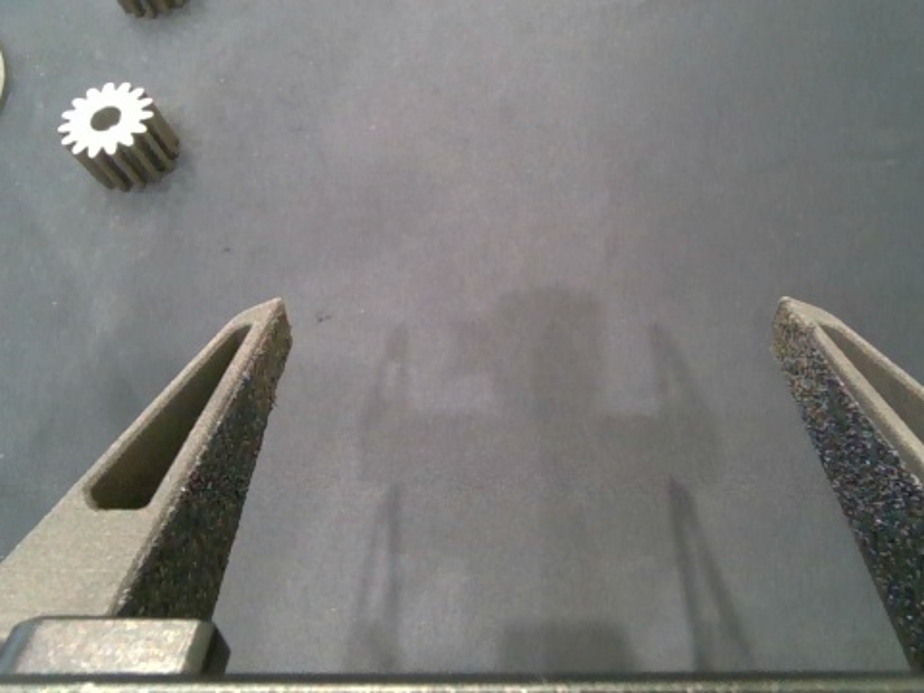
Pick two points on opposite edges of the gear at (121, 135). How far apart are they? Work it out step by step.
Real span ≈ 4.1 cm
Opposite edges: (88, 169), (153, 104)
Span in the image = √((153 - 88)² + (169 - 104)²) = 92 px
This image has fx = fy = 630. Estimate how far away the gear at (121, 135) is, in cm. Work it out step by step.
Distance = focal length · real span / span in the image = 630 · 4.1 / 92 = 28.1 cm
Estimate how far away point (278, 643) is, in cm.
21.1
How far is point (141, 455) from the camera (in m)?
0.09
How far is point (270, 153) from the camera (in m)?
0.29
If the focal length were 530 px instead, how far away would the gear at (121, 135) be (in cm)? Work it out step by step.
Distance = focal length · real span / span in the image = 530 · 4.1 / 92 = 23.6 cm
